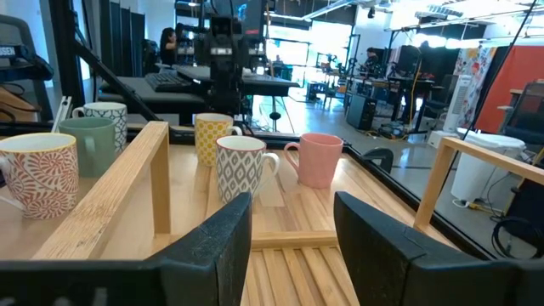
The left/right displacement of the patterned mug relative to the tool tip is 0.06 meters left.
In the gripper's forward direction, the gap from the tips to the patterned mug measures 0.31 meters.
